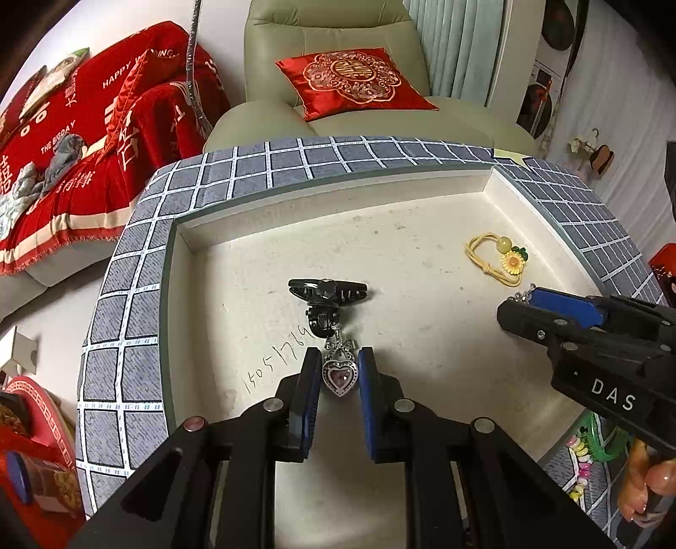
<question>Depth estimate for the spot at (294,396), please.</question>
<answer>8.4 cm</answer>
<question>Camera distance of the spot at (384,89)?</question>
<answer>60.7 cm</answer>
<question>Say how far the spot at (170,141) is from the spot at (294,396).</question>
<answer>73.5 cm</answer>
